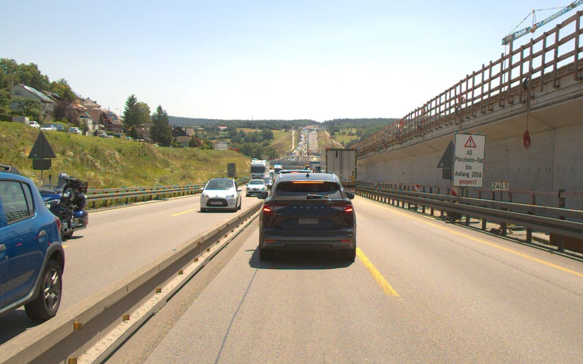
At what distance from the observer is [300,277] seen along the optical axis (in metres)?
9.84

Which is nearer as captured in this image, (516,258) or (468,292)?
(468,292)

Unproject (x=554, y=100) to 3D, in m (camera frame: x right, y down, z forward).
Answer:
(8.76, -2.59, 20.86)

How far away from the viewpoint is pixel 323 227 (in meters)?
11.0

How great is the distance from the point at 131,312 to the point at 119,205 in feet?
94.1

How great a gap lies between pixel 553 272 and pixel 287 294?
192 inches

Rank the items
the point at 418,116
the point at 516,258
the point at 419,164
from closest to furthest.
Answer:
the point at 516,258
the point at 418,116
the point at 419,164

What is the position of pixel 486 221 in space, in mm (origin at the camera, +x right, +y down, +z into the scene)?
(6249, 1225, 20234)

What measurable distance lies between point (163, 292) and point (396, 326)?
9.37 feet

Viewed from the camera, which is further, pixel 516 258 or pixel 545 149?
pixel 545 149

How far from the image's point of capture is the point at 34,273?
640 centimetres

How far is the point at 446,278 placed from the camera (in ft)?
32.3

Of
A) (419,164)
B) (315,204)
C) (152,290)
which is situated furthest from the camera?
(419,164)

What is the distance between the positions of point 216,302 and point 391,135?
5173 cm

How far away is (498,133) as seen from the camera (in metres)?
29.0

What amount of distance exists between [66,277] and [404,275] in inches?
201

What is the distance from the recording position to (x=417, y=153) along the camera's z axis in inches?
2021

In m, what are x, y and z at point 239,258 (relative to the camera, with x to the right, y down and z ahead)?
(-1.00, 1.40, 12.29)

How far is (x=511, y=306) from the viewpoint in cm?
766

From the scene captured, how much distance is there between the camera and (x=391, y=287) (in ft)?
29.3

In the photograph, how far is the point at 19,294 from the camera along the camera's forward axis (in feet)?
19.9

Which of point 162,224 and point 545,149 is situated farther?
point 545,149

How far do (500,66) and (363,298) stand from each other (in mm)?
20296
